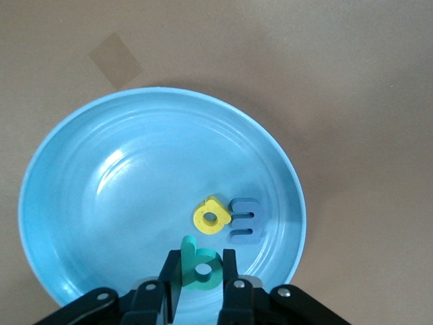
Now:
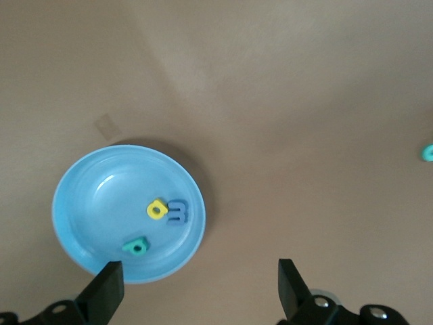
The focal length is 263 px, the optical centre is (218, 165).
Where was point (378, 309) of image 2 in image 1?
on the gripper
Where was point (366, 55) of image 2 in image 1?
out of view
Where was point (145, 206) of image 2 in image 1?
[191, 212]
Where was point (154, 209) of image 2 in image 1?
[207, 216]
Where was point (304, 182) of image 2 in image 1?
out of view
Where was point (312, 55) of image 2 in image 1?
out of view
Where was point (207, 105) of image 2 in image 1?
[307, 8]
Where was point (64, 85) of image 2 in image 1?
out of view
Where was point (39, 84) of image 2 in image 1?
out of view
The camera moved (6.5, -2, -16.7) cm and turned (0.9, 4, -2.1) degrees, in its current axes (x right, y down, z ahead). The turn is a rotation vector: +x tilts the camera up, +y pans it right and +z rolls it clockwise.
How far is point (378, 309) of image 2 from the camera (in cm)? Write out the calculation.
Same point in image 1: it moves with the camera, so can't triangulate
Depth ≈ 9.6 cm
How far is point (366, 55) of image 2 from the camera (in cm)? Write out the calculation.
Same point in image 1: out of view, so can't triangulate
Depth ≈ 34.2 cm
